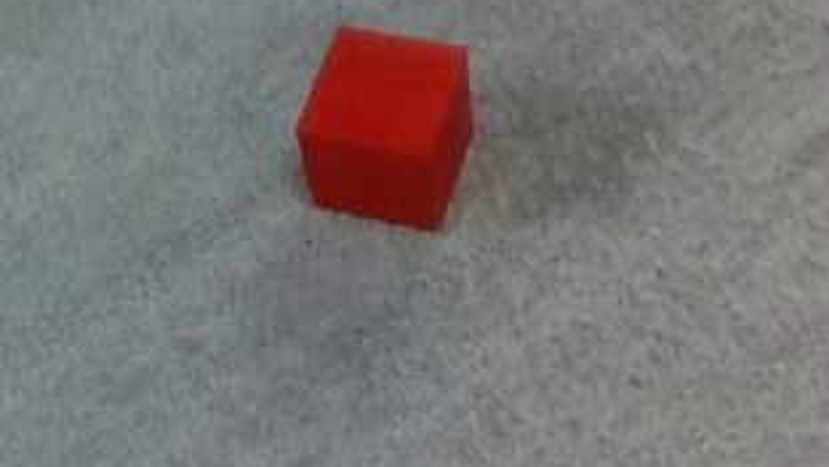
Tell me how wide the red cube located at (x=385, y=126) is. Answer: 2.0 inches.
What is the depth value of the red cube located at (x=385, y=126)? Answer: 17.5 inches.
